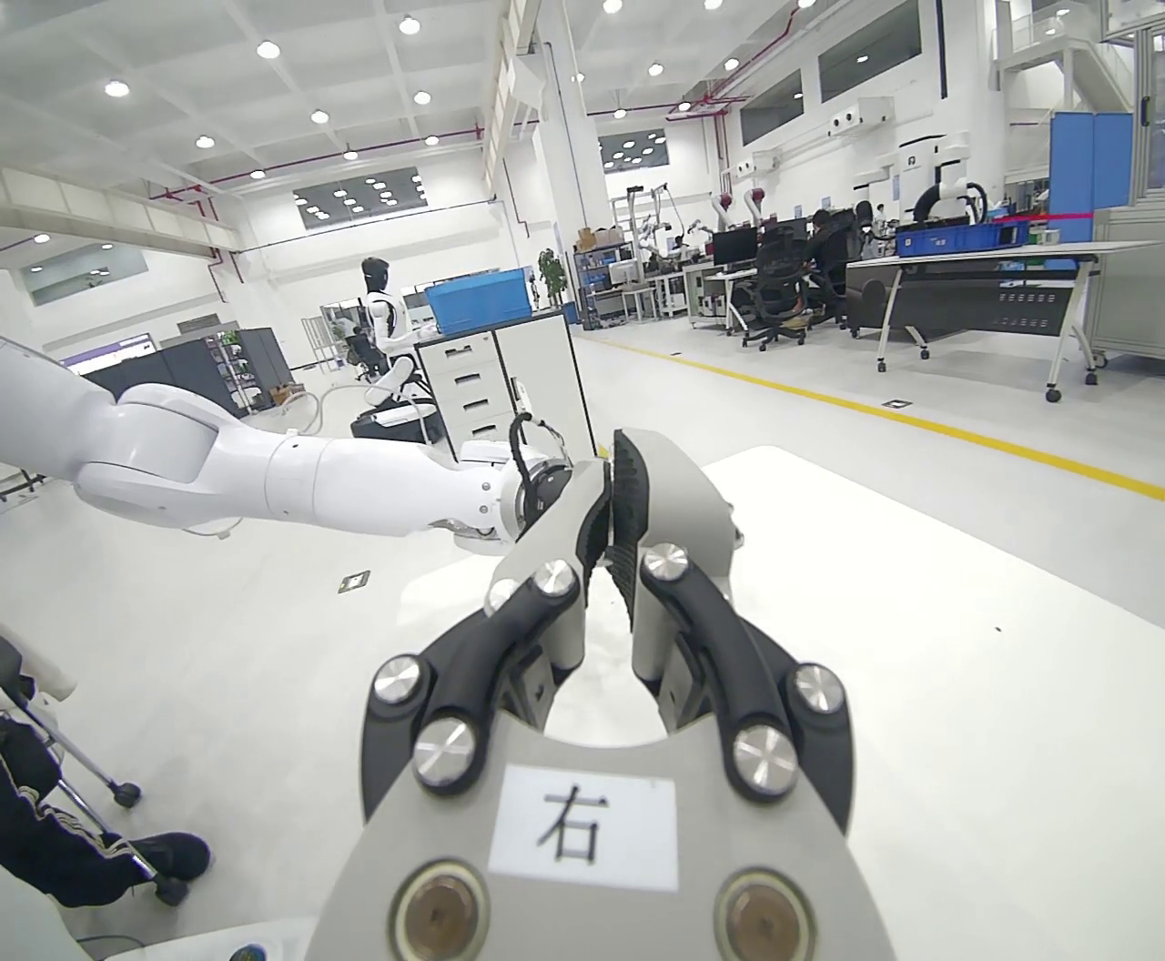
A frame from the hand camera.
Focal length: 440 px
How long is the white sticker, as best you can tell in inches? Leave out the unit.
1.0

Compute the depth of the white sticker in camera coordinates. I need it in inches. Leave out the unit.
2.3

